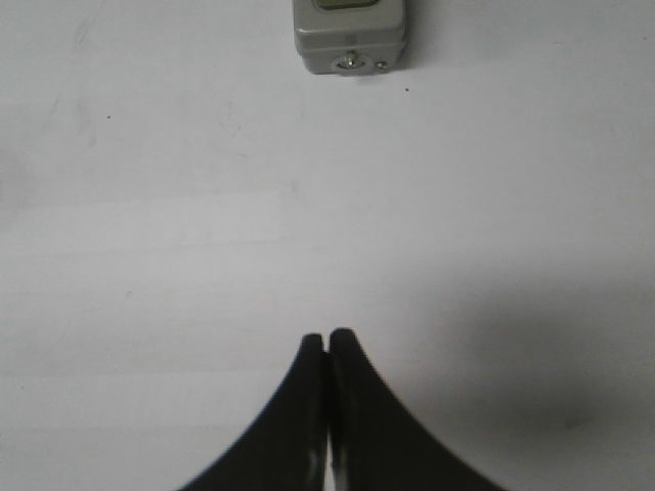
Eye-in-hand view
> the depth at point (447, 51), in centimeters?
30.7 centimeters, roughly.
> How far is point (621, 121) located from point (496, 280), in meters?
Roughly 0.118 meters.
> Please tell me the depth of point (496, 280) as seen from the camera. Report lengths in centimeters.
It's about 28.8 centimeters away.
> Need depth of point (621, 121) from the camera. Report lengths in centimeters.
29.5 centimeters, roughly.
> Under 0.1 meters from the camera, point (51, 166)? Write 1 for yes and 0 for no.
0
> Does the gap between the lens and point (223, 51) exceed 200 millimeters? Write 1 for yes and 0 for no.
1
